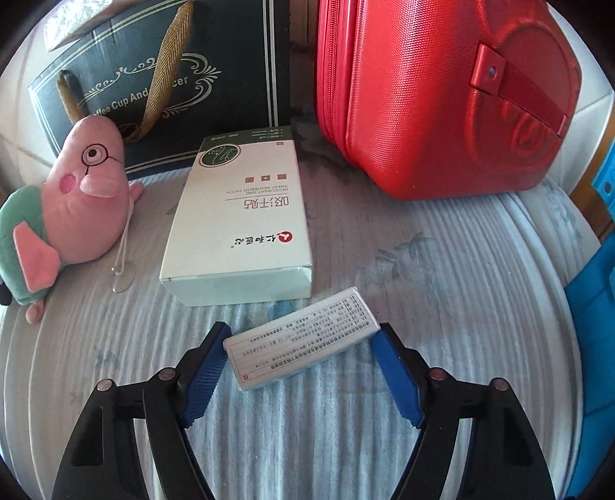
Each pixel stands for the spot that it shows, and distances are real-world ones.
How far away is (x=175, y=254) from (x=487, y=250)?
22.2 cm

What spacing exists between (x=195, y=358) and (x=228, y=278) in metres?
0.039

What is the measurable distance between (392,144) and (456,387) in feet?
0.409

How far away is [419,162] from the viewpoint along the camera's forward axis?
0.399ft

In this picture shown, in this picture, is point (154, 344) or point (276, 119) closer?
point (154, 344)

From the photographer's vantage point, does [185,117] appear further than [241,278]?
Yes

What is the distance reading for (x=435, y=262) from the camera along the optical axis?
146 mm

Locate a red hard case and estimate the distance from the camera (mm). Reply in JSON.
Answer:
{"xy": [441, 92], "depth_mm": 81}

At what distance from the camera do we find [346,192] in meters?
0.180

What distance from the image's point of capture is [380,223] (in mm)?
163

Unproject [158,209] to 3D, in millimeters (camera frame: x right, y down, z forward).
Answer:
(-124, -46, 173)

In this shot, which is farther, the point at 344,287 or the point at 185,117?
the point at 185,117

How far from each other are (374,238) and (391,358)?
8.7 centimetres

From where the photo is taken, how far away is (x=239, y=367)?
0.094 metres

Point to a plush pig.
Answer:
(73, 215)

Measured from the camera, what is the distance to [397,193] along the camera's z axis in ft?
0.476

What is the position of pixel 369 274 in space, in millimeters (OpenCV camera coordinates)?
(41, 7, 141)

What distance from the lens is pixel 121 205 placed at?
137 millimetres

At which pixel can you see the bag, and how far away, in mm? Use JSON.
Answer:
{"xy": [161, 89], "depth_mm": 121}

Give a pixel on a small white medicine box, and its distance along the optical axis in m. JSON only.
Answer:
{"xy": [303, 346], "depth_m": 0.101}

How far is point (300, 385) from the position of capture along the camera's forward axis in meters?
0.106
